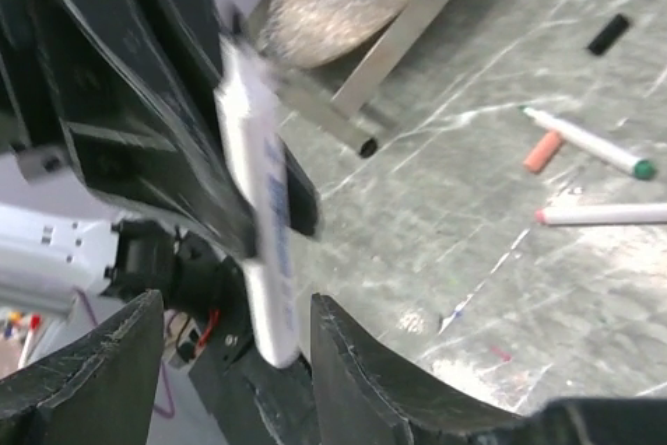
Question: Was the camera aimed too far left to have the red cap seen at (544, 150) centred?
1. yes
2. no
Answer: 1

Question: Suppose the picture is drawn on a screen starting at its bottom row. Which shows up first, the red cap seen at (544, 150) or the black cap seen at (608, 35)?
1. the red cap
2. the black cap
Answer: 1

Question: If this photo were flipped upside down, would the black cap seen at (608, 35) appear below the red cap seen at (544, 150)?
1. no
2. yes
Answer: 2

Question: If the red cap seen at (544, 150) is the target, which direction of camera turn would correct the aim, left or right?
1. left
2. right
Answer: 2

